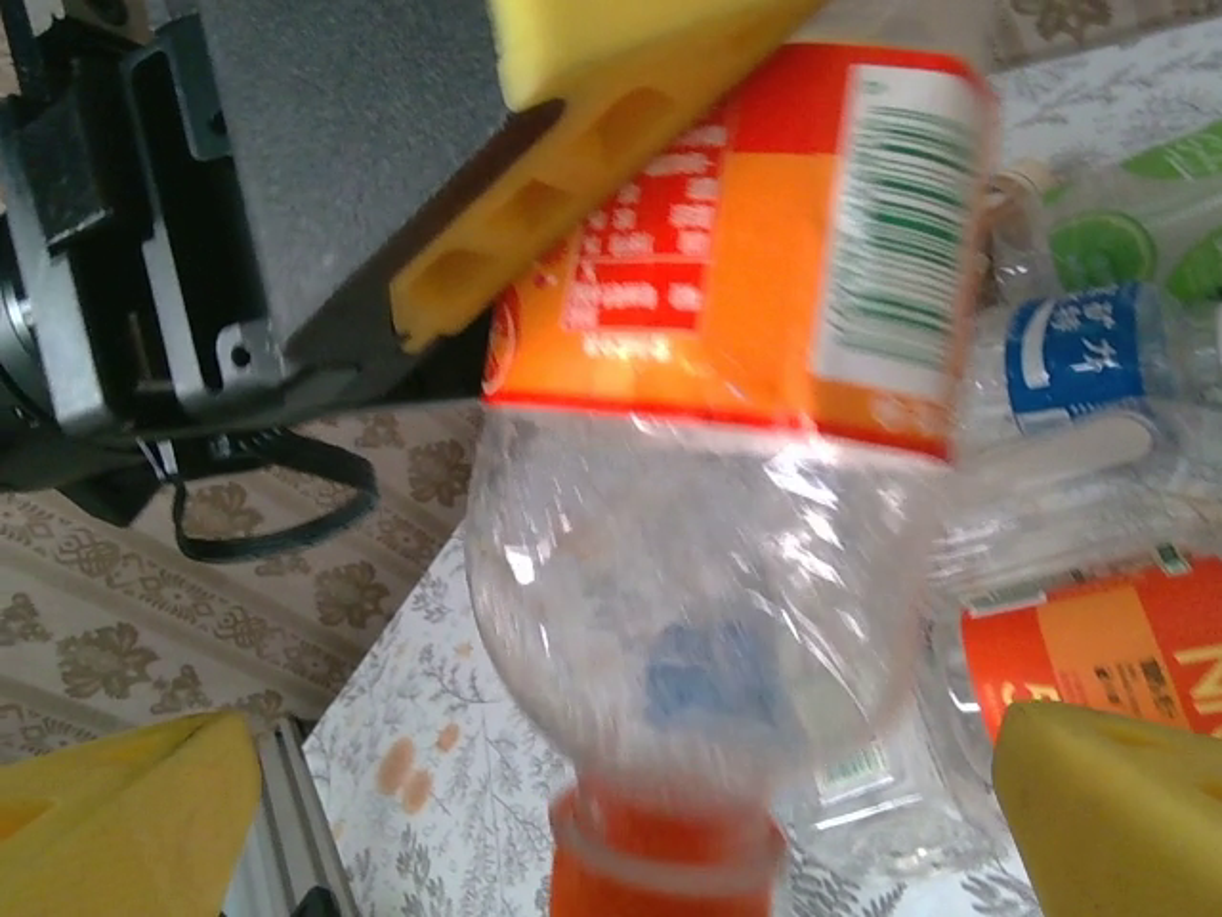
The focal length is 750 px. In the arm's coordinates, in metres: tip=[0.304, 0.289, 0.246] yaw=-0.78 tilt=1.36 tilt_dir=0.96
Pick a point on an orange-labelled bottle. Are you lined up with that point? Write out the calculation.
Orange-labelled bottle: at (745, 249)
Going straight down, the gripper lands: below the picture
Gap right in the picture ≈ 0.045 m
Gap up in the picture ≈ 0.023 m
Picture right, in the arm's axes = (cos(yaw), sin(yaw)) = (cos(-0.78), sin(-0.78)) = (0.711, -0.703)
Picture up, in the arm's axes = (-sin(yaw), cos(yaw)) = (0.703, 0.711)
Move = gap right × picture right + gap up × picture up = 0.045 × (0.711, -0.703) + 0.023 × (0.703, 0.711) = (0.048, -0.015) m
New position = tip + move = (0.304, 0.289) + (0.048, -0.015) = (0.352, 0.274) m
Distance to move = √(0.048² + (-0.015)²) = 0.050 m
Lined up (within 0.02 m)? 0.050 ≥ 0.02, so no
